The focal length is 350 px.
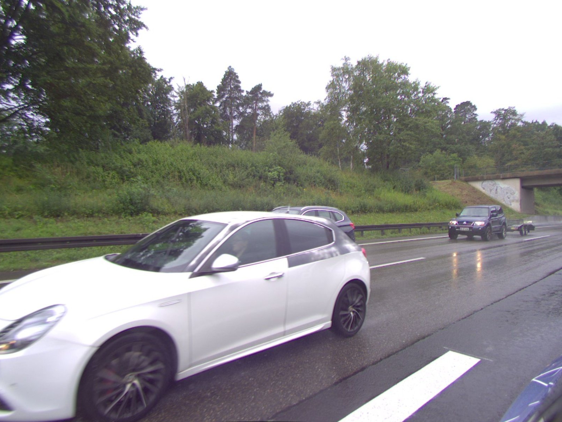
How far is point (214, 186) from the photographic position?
19.1m

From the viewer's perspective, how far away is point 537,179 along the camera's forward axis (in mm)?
43872

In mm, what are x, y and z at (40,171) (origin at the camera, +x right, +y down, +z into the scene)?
(-9672, -1517, 13522)

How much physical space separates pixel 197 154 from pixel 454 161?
58780 mm

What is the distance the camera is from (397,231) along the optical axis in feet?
70.2

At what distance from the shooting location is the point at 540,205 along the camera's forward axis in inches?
2002

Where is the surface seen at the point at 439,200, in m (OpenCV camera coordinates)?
(14.35, -0.88, 32.52)

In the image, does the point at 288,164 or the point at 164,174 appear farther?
the point at 288,164

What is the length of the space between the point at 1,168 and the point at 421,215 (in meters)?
26.7

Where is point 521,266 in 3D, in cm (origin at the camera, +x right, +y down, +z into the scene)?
(635, 141, 959)

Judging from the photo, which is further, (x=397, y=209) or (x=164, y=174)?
(x=397, y=209)

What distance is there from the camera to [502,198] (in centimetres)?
4552

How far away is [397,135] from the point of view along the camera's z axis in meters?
33.8

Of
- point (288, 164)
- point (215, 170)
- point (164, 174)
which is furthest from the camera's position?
point (288, 164)

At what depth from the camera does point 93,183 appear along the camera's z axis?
14709 mm

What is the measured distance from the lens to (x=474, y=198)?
1637 inches

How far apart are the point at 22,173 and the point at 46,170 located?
1757 millimetres

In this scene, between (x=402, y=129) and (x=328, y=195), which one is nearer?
(x=328, y=195)

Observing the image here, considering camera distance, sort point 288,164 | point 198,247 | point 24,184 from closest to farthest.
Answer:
point 198,247
point 24,184
point 288,164

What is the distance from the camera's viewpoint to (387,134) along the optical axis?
33.3 m

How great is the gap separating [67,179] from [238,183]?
29.9ft

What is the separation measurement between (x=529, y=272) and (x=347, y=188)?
18.8 m

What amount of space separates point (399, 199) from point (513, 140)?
70.4 metres
